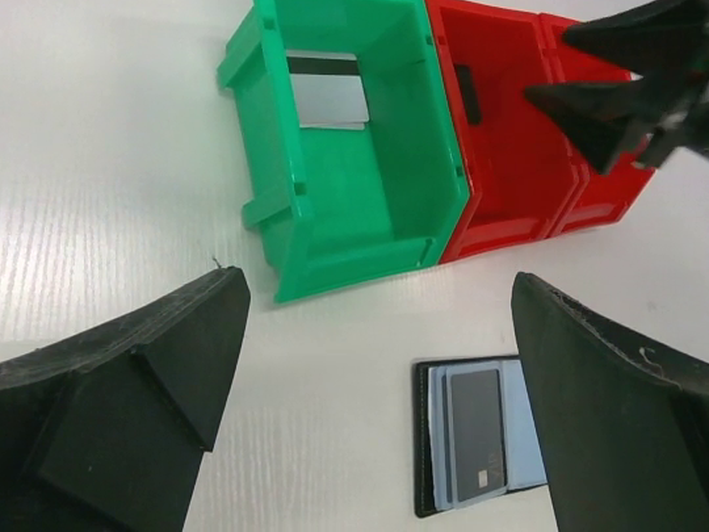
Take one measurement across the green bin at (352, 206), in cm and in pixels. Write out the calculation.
Real size ≈ 12.8 cm
Opposite edges: (244, 139), (444, 91)
Size in pixels = √((444 - 244)² + (139 - 91)²) = 206 px
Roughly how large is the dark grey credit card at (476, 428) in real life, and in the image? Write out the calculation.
Real size ≈ 8.7 cm
Opposite edges: (472, 371), (481, 496)
Size in pixels = √((481 - 472)² + (496 - 371)²) = 125 px
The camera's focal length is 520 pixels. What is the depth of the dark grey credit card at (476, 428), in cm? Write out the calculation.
Depth = focal length · real size / size in pixels = 520 · 8.7 / 125 = 36.2 cm
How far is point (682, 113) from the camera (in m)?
0.254
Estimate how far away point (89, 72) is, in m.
0.286
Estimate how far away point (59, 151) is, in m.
0.270
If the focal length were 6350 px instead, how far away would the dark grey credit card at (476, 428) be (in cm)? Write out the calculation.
Depth = focal length · real size / size in pixels = 6350 · 8.7 / 125 = 442.0 cm
